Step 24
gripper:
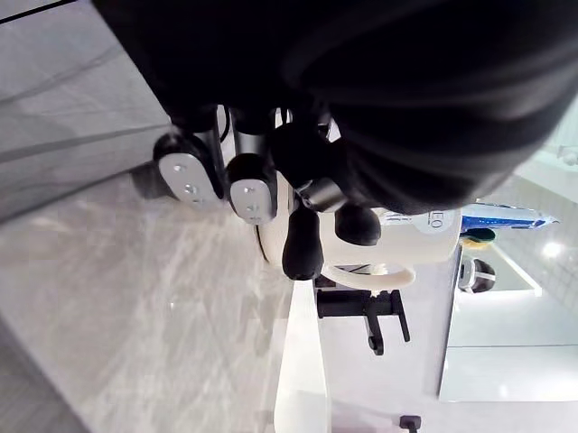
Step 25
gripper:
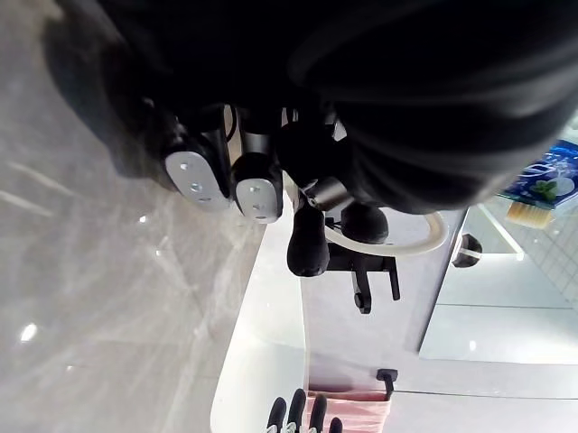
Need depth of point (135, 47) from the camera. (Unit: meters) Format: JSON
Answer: {"estimate_m": 0.062}
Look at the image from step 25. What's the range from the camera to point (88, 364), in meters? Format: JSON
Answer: {"estimate_m": 0.076}
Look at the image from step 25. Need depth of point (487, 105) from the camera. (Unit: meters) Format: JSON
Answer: {"estimate_m": 0.045}
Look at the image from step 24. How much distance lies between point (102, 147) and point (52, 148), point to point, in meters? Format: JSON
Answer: {"estimate_m": 0.016}
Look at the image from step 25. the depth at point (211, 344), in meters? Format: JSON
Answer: {"estimate_m": 0.152}
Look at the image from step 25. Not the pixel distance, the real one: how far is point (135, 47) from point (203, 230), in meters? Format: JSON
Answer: {"estimate_m": 0.078}
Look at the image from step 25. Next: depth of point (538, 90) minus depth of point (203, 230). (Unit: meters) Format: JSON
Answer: {"estimate_m": -0.085}
